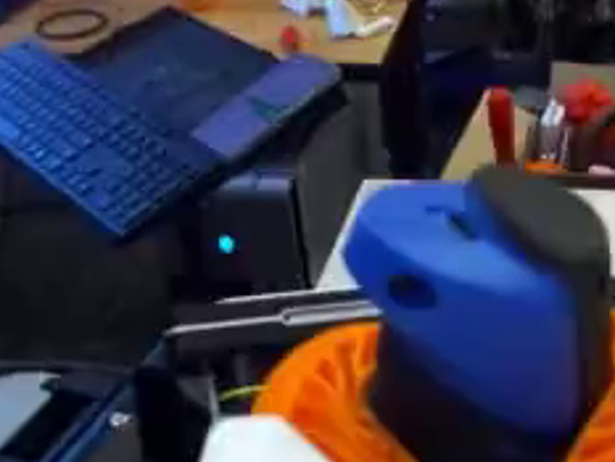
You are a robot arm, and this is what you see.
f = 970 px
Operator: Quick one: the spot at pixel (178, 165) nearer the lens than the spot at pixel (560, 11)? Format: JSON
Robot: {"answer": true}
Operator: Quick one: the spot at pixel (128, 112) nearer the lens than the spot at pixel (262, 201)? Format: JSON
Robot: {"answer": true}
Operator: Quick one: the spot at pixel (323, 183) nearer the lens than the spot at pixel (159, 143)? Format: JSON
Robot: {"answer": false}
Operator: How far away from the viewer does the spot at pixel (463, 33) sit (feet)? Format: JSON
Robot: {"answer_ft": 9.2}
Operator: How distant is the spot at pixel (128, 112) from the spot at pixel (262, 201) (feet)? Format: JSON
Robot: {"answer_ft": 1.7}
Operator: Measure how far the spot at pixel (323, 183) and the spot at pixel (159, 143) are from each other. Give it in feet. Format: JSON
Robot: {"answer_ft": 2.2}
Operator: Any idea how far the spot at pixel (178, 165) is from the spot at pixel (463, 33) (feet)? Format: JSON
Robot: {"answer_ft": 6.3}
